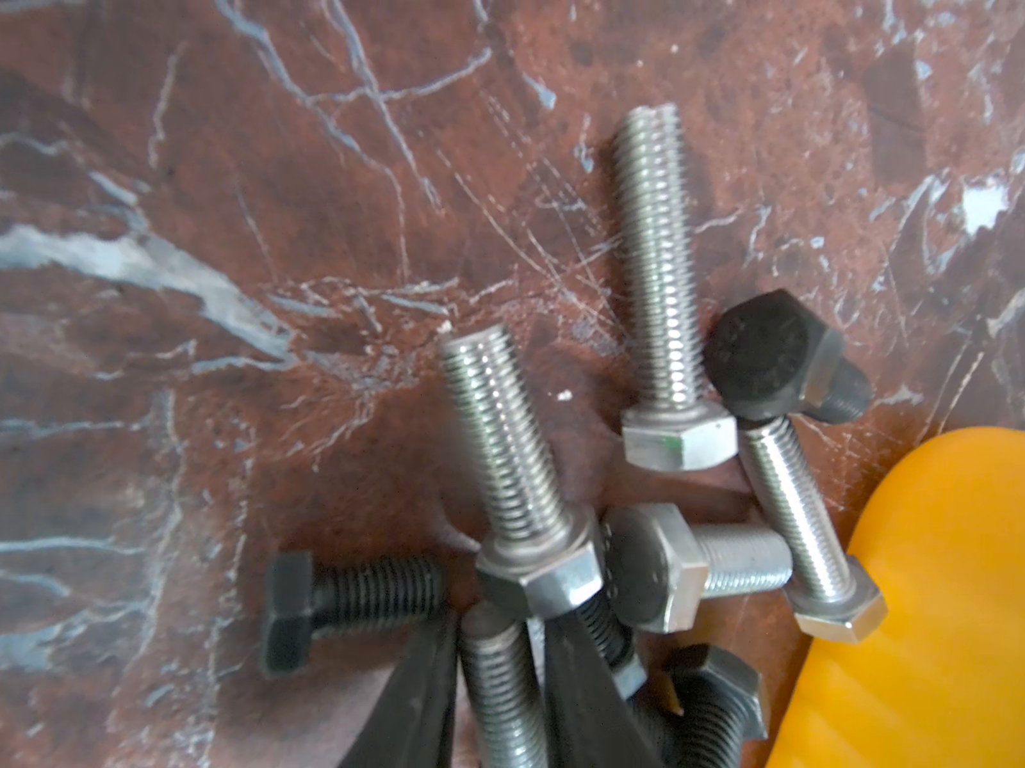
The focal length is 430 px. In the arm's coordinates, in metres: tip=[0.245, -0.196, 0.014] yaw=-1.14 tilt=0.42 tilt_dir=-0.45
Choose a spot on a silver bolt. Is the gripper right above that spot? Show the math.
Silver bolt: pixel (506, 721)
Spot straight below the gripper: (500, 626)
Error right in the image: about -0.001 m
Error up in the image: about -0.013 m
Image right, in the arm's axes = (cos(yaw), sin(yaw)) = (cos(-1.14), sin(-1.14)) = (0.418, -0.909)
Image up, in the arm's axes = (-sin(yaw), cos(yaw)) = (0.909, 0.418)
Move = error right * image right + error up * image up = -0.001 * (0.418, -0.909) + (-0.013) * (0.909, 0.418) = (-0.012, -0.005) m
Target = tip + move = (0.245, -0.196) + (-0.012, -0.005) = (0.233, -0.201) m
Length of the move = sqrt((-0.012)^2 + (-0.005)^2) = 0.013 m
Lined up (within 0.02 m)? 0.013 < 0.02, so yes
